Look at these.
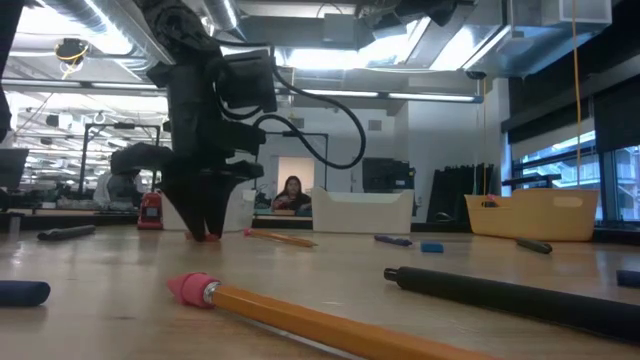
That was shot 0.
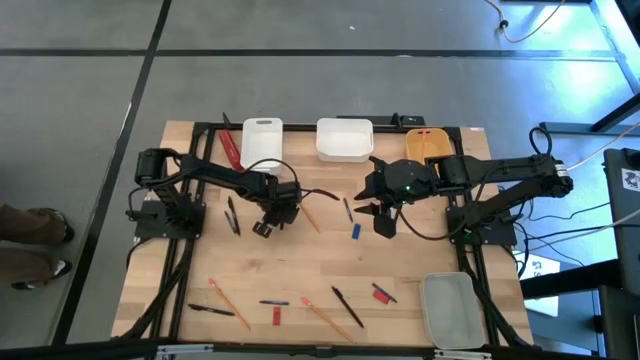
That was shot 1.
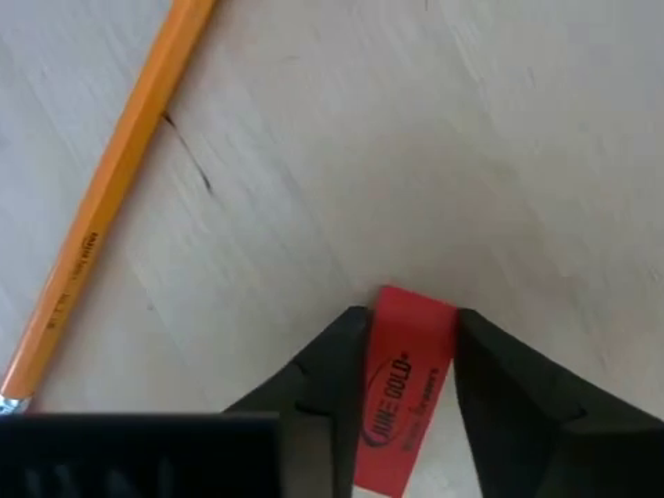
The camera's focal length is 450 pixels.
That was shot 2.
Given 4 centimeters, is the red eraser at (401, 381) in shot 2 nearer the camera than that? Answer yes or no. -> no
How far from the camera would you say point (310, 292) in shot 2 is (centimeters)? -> about 9.8 centimeters
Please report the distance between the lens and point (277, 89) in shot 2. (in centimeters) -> about 9.2 centimeters
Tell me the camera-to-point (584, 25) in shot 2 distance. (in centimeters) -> about 8.2 centimeters
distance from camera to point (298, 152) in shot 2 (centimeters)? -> about 9.4 centimeters
